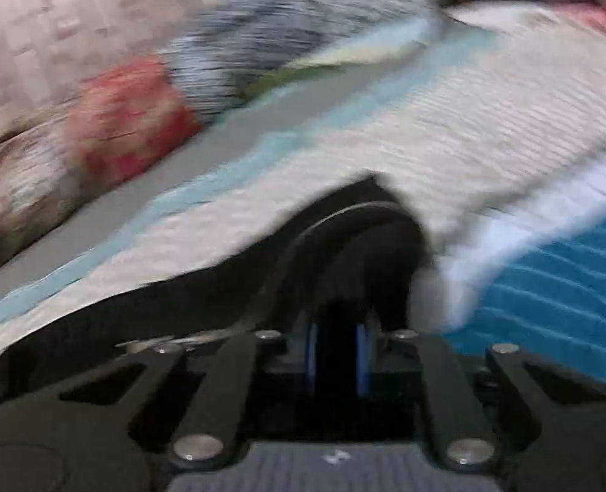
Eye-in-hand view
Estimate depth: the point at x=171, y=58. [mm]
approx. 798 mm
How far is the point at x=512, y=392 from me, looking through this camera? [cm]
approx. 7.1 cm
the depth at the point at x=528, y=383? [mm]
approx. 71 mm
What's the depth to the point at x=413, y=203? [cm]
approx. 31.9 cm
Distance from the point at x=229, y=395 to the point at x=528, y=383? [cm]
approx. 5.1 cm
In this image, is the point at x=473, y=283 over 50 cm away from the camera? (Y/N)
N
